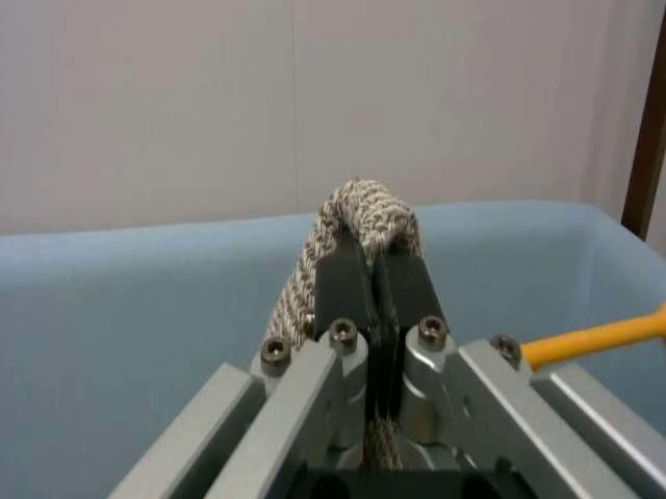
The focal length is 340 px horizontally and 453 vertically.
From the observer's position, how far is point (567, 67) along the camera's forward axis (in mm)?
751

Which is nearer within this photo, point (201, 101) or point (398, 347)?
point (398, 347)

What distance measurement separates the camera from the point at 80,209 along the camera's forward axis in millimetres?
639

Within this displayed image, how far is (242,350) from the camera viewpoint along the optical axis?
0.588 metres

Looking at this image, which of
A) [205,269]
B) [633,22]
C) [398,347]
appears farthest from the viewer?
[633,22]

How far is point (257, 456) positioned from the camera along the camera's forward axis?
0.200 ft

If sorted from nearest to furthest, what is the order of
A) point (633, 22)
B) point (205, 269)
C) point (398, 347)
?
point (398, 347) < point (205, 269) < point (633, 22)

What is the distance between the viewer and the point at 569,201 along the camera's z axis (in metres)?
0.831

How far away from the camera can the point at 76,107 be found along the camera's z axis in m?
0.598

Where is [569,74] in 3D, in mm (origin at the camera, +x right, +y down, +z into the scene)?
(546, -303, 755)

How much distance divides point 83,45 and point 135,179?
185mm

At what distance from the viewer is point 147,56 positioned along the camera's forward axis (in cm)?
60.2

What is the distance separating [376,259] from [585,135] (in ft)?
3.029

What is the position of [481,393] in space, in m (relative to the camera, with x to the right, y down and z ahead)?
(0.034, 0.024, 0.075)

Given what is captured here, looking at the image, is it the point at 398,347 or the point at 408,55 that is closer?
the point at 398,347

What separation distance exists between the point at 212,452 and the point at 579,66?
38.21 inches

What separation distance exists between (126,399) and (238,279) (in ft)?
0.821

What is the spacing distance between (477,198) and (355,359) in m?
0.780

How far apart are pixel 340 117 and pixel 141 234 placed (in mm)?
407

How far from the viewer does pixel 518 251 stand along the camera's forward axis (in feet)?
2.135

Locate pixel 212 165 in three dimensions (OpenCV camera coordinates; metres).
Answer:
(-0.231, -0.128, 0.664)

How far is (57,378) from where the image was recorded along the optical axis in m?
0.548
